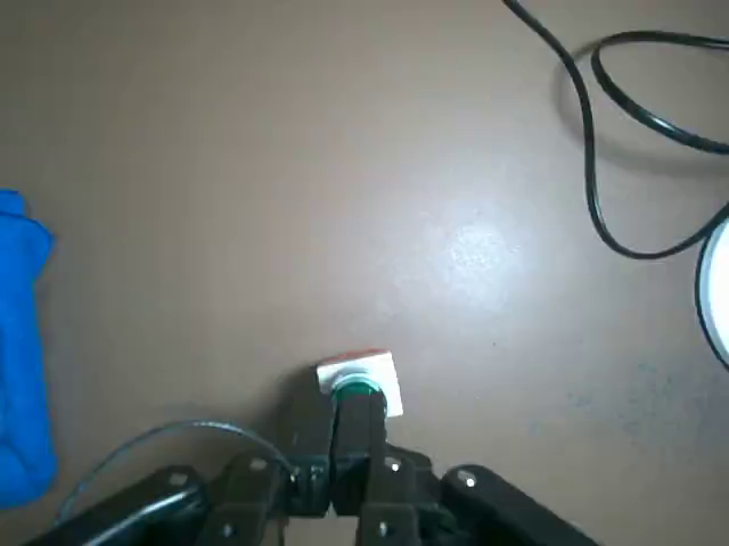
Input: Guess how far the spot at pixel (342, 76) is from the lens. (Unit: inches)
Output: ~10.2 inches
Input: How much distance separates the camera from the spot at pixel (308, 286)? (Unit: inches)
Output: ~10.1 inches
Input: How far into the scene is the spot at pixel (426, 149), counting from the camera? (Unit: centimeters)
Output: ~25.9 centimeters
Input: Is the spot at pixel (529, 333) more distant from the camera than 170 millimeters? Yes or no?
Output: yes
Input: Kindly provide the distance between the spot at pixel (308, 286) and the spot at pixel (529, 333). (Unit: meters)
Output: ~0.131 meters
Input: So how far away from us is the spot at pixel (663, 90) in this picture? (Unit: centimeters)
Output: ~26.1 centimeters
